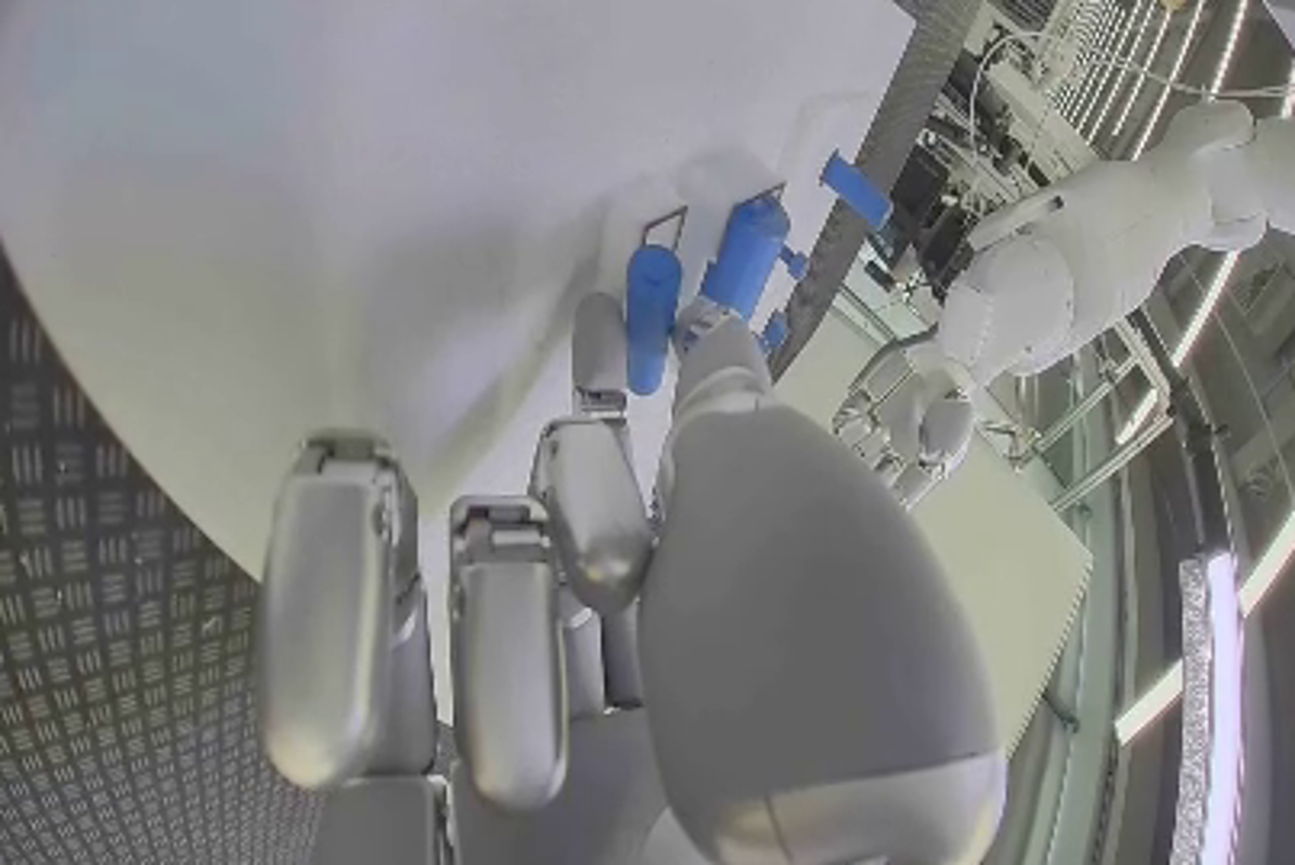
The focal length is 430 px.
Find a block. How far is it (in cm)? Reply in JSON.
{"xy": [753, 249], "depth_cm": 13.6}
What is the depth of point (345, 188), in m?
0.05
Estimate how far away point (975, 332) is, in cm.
29.9
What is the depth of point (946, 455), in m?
0.32
